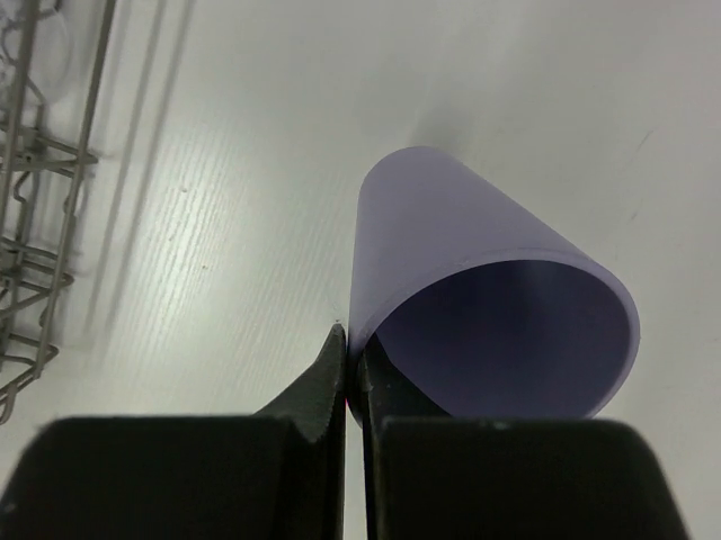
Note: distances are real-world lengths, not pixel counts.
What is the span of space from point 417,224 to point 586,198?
0.22 m

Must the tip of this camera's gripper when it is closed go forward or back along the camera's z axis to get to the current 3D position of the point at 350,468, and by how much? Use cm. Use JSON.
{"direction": "back", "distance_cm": 7.5}

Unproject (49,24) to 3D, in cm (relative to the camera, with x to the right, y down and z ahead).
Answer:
(-18.4, -14.7, 25.9)

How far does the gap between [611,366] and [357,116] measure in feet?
0.69

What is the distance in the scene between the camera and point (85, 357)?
0.32m

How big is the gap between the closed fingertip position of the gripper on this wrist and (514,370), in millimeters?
66

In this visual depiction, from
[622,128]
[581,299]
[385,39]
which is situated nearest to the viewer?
[581,299]

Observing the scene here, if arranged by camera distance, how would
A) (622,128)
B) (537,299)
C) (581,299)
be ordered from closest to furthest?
(581,299)
(537,299)
(622,128)

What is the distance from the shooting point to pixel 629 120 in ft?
0.95

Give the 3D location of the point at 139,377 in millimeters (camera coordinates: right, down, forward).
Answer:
(-163, 79, 325)

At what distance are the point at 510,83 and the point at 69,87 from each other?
27.7 cm

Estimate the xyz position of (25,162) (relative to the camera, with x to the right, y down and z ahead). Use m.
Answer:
(-0.211, -0.069, 0.275)

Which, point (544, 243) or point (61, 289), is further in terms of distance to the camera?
point (61, 289)

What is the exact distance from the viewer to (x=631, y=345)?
0.411 feet

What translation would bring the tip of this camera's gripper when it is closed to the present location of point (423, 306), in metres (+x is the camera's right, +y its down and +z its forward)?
(0.032, -0.004, 0.059)

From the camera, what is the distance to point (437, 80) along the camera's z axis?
10.93 inches

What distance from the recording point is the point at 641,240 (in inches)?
12.28

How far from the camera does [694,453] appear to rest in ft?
1.20

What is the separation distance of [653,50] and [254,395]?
361 millimetres

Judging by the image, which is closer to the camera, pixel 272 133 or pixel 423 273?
pixel 423 273

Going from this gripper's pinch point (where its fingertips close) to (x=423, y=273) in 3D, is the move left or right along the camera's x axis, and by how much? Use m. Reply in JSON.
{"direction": "right", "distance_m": 0.018}

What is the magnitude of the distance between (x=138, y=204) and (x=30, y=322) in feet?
0.39

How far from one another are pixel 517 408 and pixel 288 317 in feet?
0.64

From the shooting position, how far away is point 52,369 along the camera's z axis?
0.32 meters

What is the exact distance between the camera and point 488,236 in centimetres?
11.4

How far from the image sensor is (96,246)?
0.30 meters

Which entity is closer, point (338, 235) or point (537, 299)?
point (537, 299)
